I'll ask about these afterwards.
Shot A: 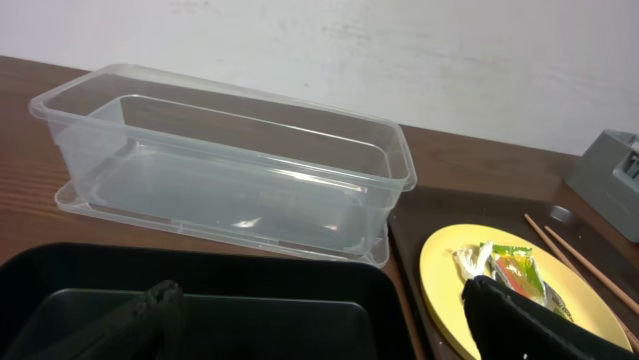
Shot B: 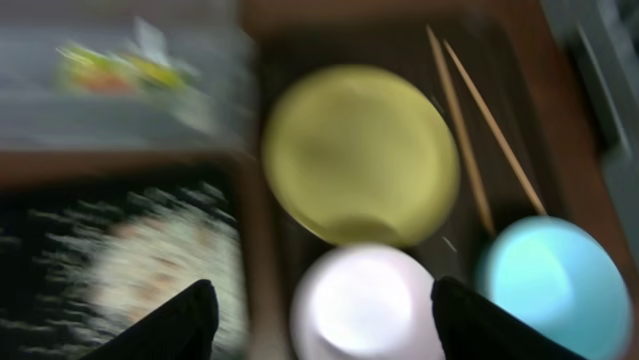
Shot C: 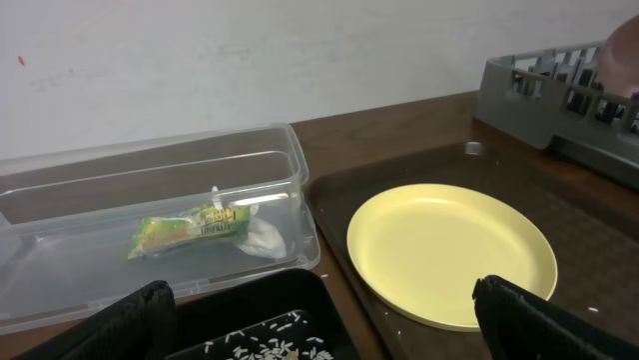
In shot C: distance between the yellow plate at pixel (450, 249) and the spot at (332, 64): 406 mm
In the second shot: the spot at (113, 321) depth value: 286 mm
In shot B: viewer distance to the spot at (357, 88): 351 mm
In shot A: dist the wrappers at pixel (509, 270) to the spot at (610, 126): 534 mm
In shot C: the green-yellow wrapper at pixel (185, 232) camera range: 329 mm
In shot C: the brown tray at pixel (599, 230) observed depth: 334 mm
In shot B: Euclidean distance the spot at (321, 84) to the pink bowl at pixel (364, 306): 224 mm
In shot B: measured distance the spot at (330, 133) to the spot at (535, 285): 252 mm
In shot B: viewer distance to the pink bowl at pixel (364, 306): 295 mm
